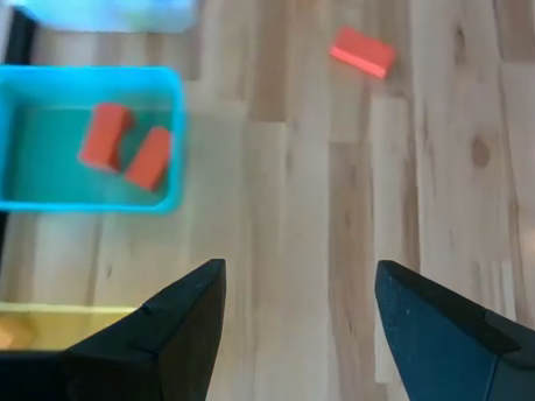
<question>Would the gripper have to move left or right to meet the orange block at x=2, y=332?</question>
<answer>Hmm, left.</answer>
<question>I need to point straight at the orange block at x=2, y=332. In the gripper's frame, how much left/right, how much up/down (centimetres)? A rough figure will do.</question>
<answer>Go 24 cm to the left and 15 cm down.</answer>
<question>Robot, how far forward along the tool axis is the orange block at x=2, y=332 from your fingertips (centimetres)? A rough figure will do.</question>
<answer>About 17 cm.</answer>
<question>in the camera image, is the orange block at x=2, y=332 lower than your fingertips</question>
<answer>Yes.</answer>
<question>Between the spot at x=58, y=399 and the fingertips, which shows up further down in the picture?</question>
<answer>The spot at x=58, y=399 is further down in the picture.</answer>
